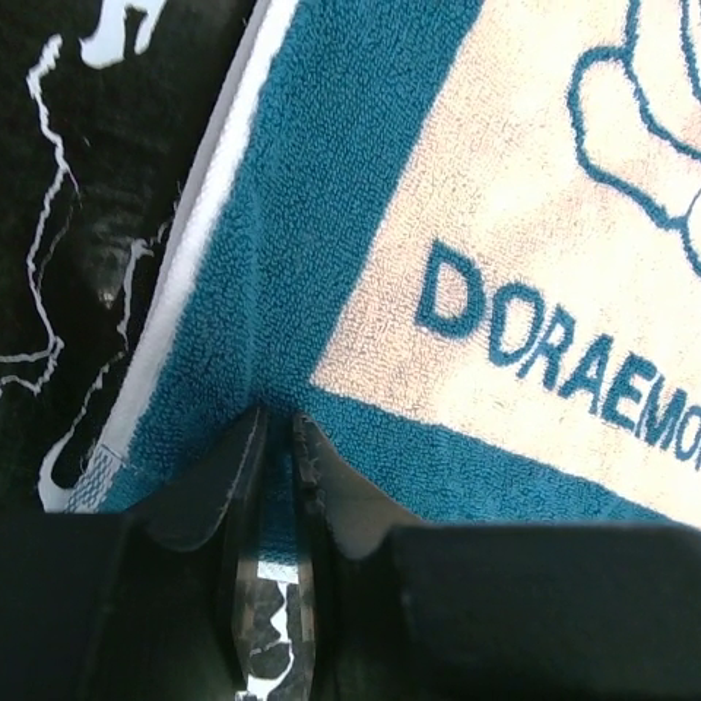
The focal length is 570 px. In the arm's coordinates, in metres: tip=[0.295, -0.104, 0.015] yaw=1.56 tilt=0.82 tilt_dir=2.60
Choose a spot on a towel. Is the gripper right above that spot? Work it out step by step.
Towel: pixel (460, 241)
Going straight down, the gripper lands at: (267, 424)
Error right in the image ≈ 0.062 m
Error up in the image ≈ 0.050 m
Image right, in the arm's axes = (cos(yaw), sin(yaw)) = (cos(1.56), sin(1.56)) = (0.011, 1.000)
Image up, in the arm's axes = (-sin(yaw), cos(yaw)) = (-1.000, 0.011)
Move = error right × image right + error up × image up = 0.062 × (0.011, 1.000) + 0.050 × (-1.000, 0.011) = (-0.049, 0.063) m
Goal = tip + move = (0.295, -0.104) + (-0.049, 0.063) = (0.246, -0.041) m
Distance to move = √((-0.049)² + 0.063²) = 0.080 m
Lined up (within 0.02 m)? 0.080 ≥ 0.02, so no
